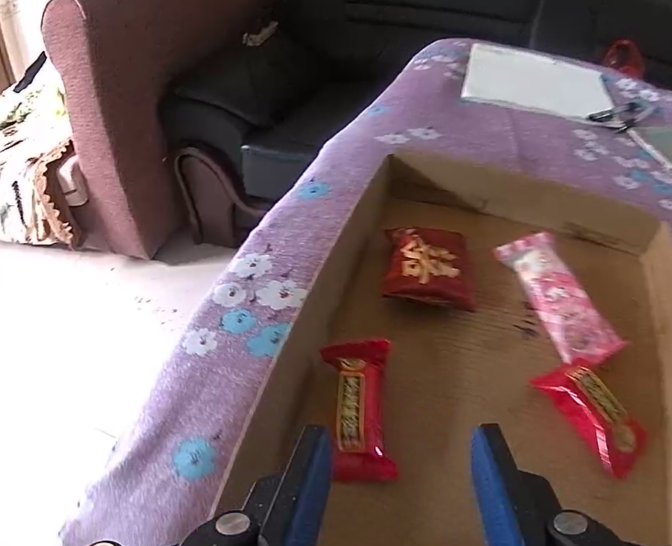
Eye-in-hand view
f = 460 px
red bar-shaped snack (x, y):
<358, 412>
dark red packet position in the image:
<426, 268>
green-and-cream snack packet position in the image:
no green-and-cream snack packet in view
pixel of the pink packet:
<560, 300>
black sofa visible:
yes
